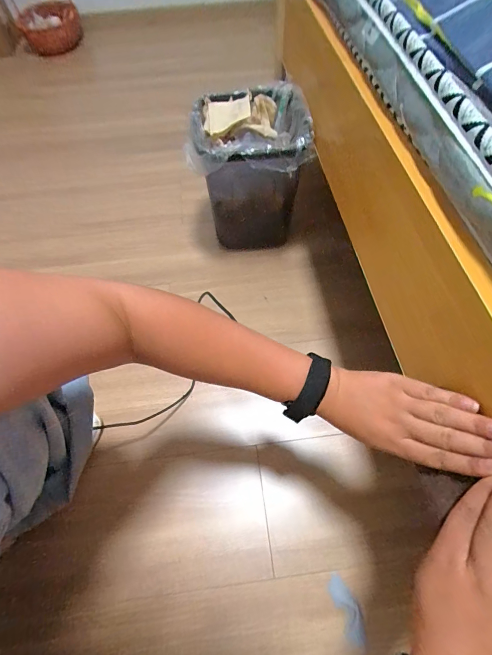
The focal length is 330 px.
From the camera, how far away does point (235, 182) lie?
60.9 centimetres

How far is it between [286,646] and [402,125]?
0.688 m

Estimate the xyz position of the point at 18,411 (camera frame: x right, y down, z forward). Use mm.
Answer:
(-175, 65, 253)

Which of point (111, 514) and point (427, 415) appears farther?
point (111, 514)

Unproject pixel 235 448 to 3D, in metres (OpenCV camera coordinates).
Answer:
(-0.019, 0.218, 0.591)

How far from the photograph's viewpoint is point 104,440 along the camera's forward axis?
1.986 ft

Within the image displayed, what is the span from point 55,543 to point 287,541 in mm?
369

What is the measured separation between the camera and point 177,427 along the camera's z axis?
24.20 inches

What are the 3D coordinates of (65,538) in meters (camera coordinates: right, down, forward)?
(-0.290, 0.339, 0.529)

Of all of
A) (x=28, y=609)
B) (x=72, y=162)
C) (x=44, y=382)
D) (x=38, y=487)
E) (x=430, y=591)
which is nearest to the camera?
(x=44, y=382)

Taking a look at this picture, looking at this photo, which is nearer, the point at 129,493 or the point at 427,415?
the point at 427,415

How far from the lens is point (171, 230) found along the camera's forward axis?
32.88 inches

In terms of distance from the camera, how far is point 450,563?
0.838 feet

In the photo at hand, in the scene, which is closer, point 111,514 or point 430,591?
point 430,591

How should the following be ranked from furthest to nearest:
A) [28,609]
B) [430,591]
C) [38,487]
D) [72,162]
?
[72,162]
[28,609]
[38,487]
[430,591]

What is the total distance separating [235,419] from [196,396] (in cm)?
8.9

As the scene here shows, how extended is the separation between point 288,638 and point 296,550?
10.6cm

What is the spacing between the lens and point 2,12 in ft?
3.586

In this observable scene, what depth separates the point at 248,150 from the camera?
56.0 centimetres

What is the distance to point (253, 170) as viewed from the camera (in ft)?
1.939

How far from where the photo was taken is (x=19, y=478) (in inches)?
10.85

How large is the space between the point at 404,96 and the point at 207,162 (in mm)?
327

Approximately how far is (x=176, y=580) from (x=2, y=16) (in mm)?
1711
